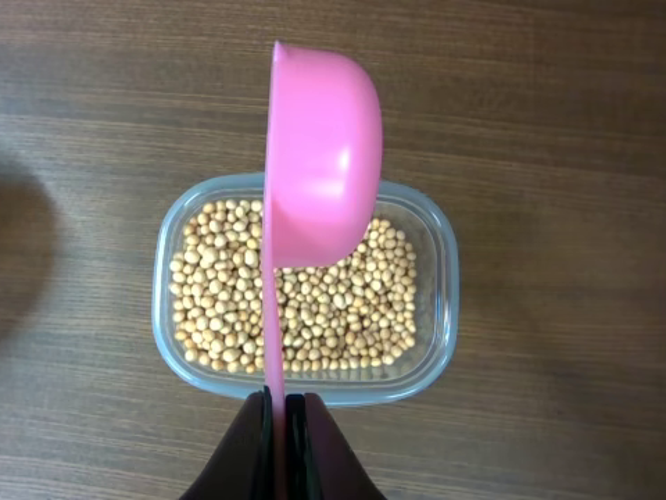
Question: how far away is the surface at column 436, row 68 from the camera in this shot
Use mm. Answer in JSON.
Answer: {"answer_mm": 331}

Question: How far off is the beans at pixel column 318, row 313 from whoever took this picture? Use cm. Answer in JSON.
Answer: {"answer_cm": 26.1}

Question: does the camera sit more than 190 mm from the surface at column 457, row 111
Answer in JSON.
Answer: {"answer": true}

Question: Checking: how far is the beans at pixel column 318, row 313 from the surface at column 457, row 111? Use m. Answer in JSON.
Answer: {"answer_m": 0.179}

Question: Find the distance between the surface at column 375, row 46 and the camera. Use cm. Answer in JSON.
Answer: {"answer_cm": 32.9}

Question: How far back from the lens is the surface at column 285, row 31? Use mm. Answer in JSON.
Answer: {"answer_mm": 324}

